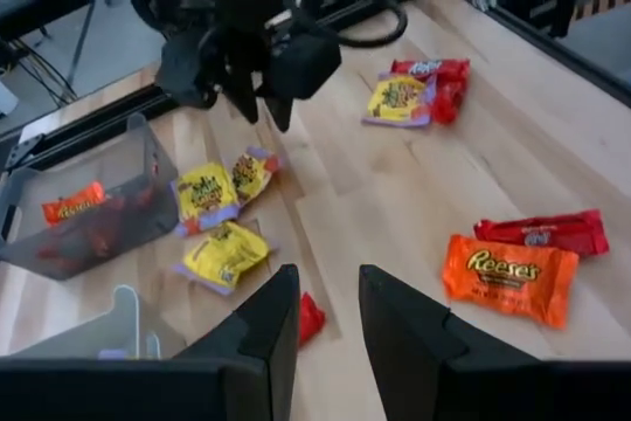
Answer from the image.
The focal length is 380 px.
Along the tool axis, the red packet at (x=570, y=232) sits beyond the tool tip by 16cm.
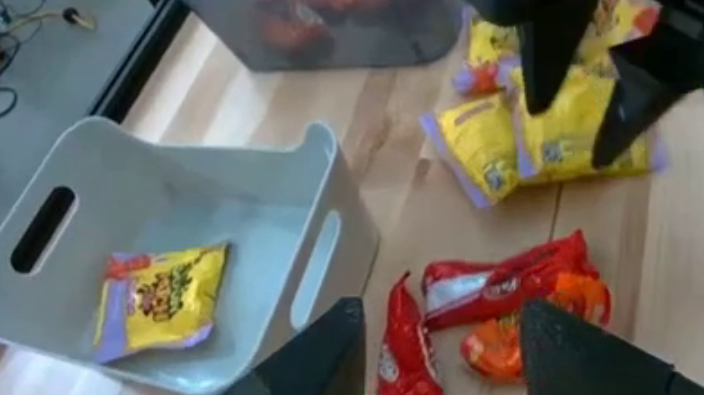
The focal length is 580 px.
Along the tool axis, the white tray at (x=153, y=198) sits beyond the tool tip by 27cm.
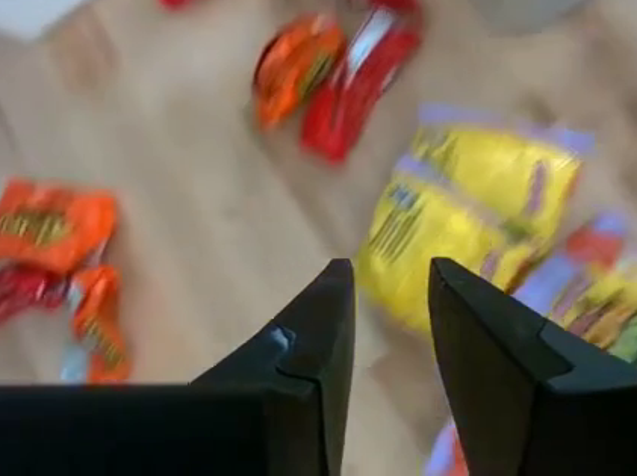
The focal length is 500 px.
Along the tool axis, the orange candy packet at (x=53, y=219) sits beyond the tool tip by 15cm.
